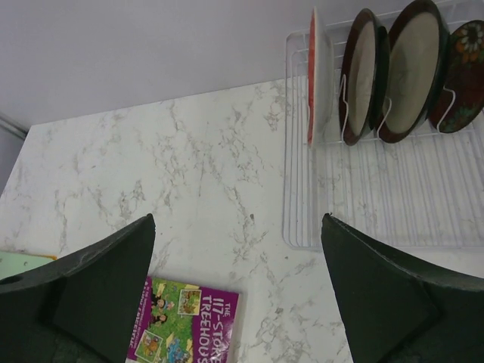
Ignoring left-right and up-down, how far ahead of the fingers along the tool axis is the glossy plate @ (364, 79)?
A: 19.1 cm
B: 32.2 cm

B

What is the distance between the camera and the purple book?
A: 81.9 cm
B: 46.8 cm
C: 143.4 cm
D: 251.2 cm

B

How far should the hand move laterally to line up with the purple book?
A: right 8.8 cm
B: left 8.8 cm

B

